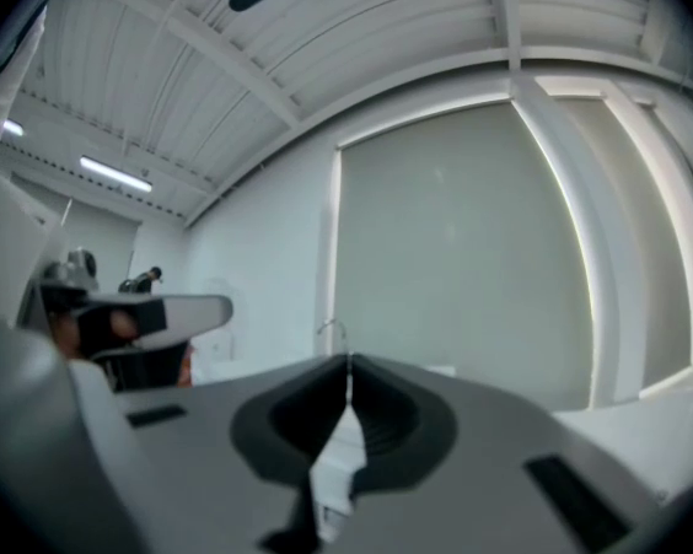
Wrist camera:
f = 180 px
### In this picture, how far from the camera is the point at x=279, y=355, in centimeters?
Around 120.4 cm.

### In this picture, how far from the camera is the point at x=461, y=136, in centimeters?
Around 96.0 cm.

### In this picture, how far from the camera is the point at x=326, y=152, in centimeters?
Around 136.4 cm.

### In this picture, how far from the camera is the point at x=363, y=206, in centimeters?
Around 127.6 cm.

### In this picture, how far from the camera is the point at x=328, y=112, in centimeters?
Around 124.2 cm.

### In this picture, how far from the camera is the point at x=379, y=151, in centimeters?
Around 128.9 cm.

